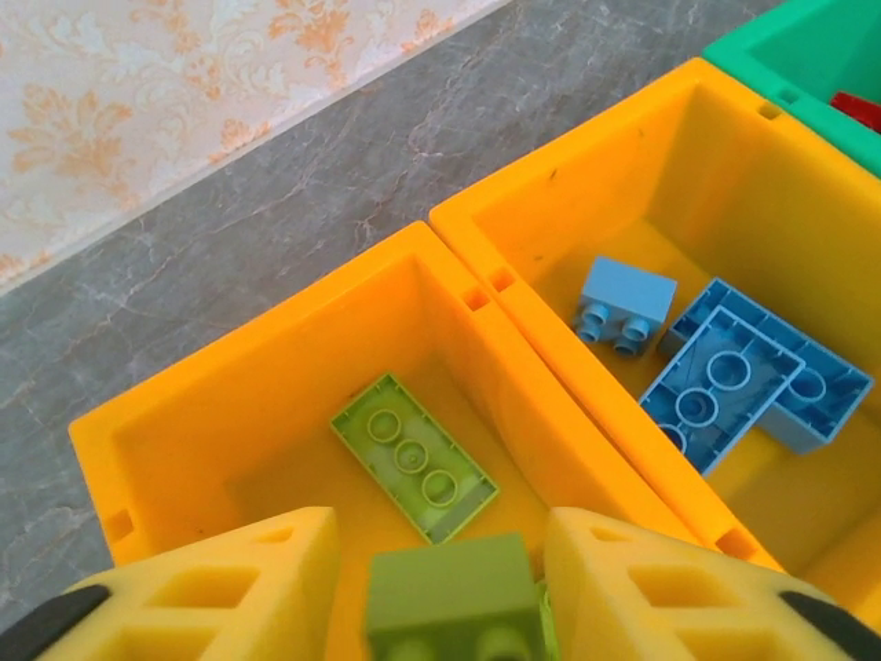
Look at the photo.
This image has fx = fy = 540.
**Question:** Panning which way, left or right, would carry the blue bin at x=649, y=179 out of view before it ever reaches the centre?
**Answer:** Left

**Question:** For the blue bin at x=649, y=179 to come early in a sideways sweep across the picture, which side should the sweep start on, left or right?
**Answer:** Right

